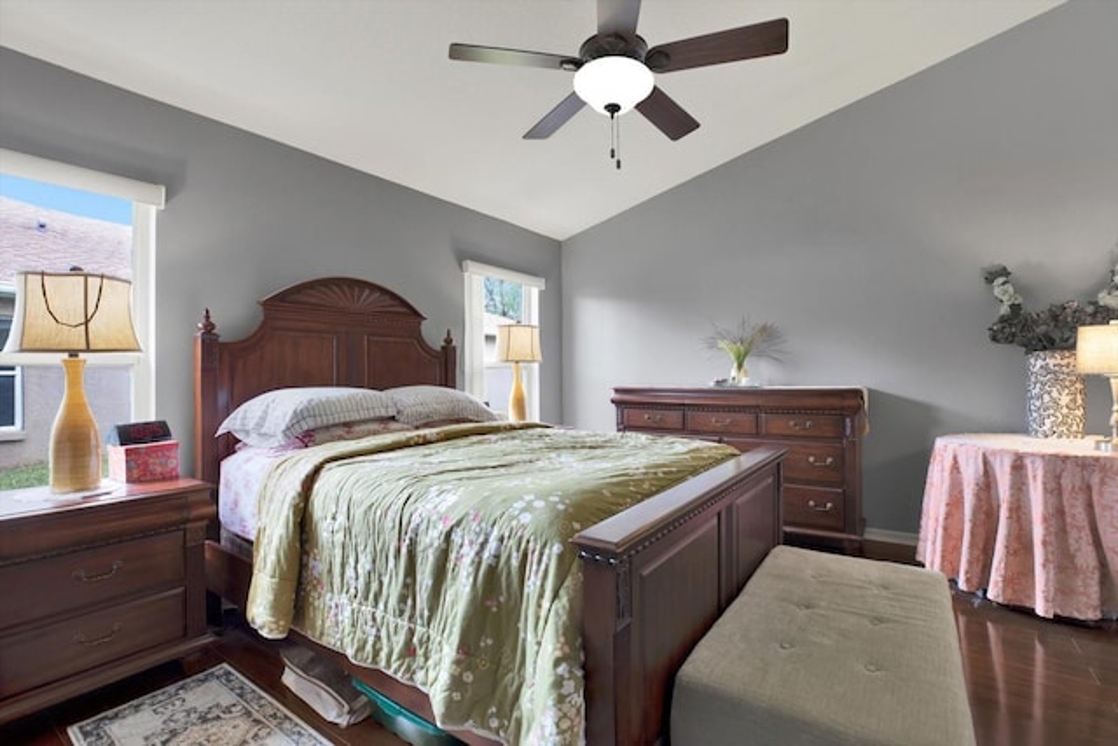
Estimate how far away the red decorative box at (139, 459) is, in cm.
220.3
